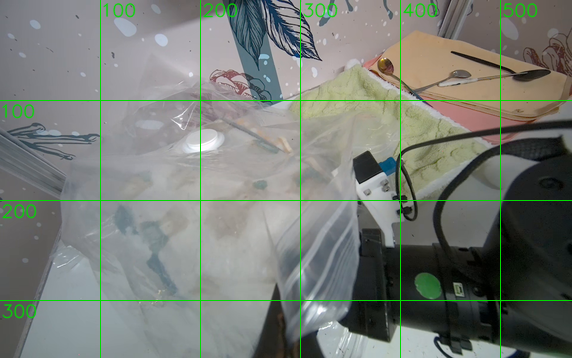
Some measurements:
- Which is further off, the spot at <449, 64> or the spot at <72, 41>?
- the spot at <449, 64>
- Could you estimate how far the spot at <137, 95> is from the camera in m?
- ~0.481 metres
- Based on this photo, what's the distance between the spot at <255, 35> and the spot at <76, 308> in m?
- ~0.619 metres
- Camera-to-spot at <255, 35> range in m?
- ~0.495 metres
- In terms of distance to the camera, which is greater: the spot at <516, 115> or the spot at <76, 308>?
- the spot at <516, 115>
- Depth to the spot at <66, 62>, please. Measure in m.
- ~0.400 metres
